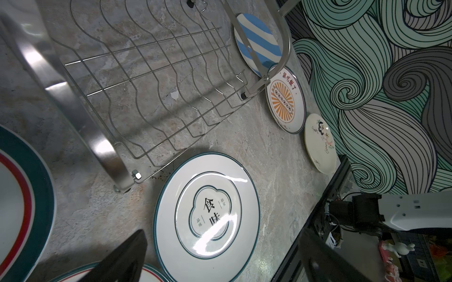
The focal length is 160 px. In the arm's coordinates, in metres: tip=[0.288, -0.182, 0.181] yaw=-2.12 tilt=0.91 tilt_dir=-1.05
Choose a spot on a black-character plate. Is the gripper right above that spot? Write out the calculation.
Black-character plate: at (207, 214)
Going straight down, the gripper lands at: (160, 213)
Offset right in the picture ≈ 0.080 m
Offset up in the picture ≈ -0.007 m
Picture right, in the arm's axes = (cos(yaw), sin(yaw)) = (cos(-2.12), sin(-2.12)) = (-0.522, -0.853)
Picture up, in the arm's axes = (-sin(yaw), cos(yaw)) = (0.853, -0.522)
Move = offset right × picture right + offset up × picture up = 0.080 × (-0.522, -0.853) + (-0.007) × (0.853, -0.522) = (-0.048, -0.065) m
Goal = tip + move = (0.288, -0.182) + (-0.048, -0.065) = (0.240, -0.247) m
Length of the move = √((-0.048)² + (-0.065)²) = 0.081 m
Lined up (within 0.02 m)? 0.081 ≥ 0.02, so no
